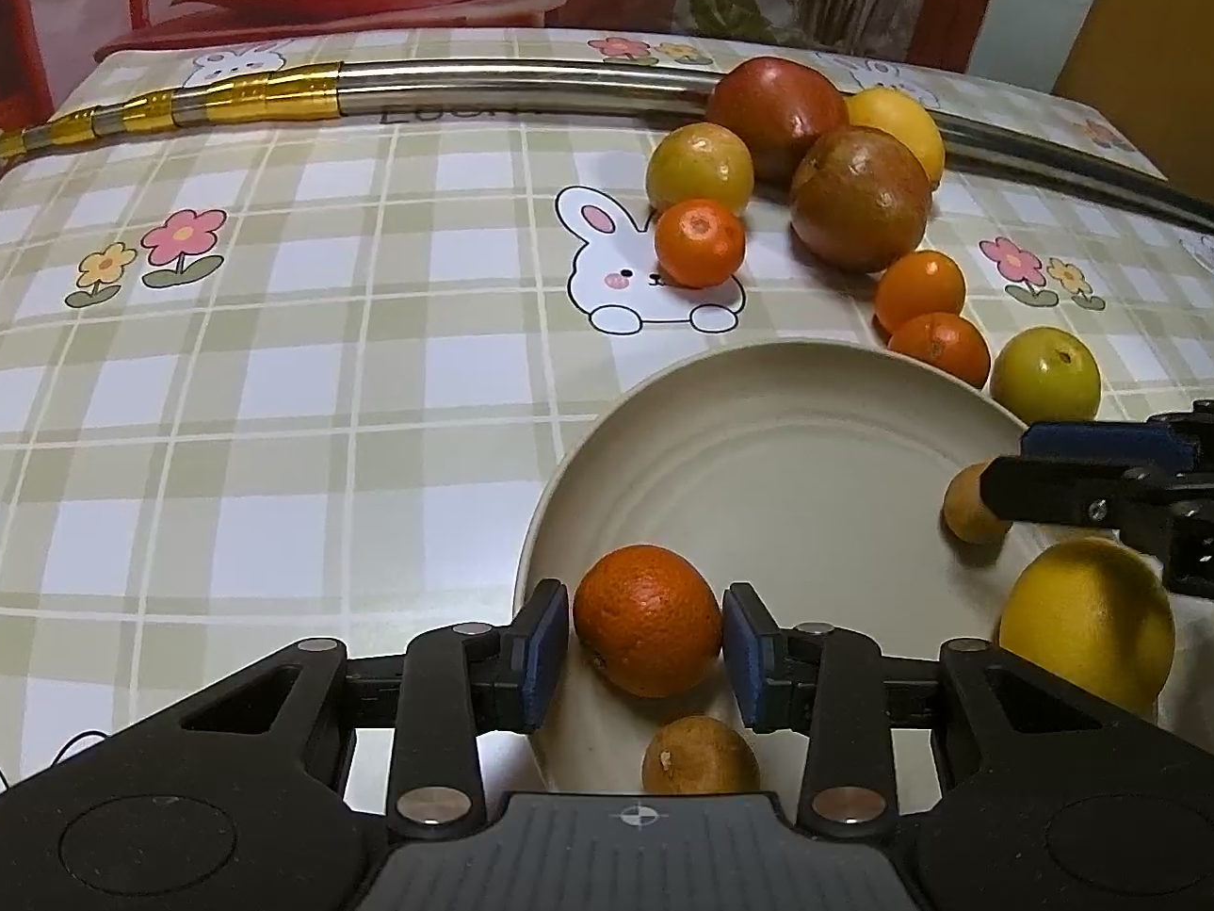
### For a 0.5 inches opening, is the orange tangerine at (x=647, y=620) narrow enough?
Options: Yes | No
No

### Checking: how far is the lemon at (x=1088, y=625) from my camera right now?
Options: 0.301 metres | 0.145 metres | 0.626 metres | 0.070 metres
0.145 metres

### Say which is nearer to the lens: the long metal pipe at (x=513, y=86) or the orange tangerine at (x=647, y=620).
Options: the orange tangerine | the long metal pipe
the orange tangerine

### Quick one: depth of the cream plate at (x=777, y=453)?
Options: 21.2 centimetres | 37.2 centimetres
21.2 centimetres

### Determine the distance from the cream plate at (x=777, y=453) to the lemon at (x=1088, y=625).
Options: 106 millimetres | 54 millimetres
106 millimetres

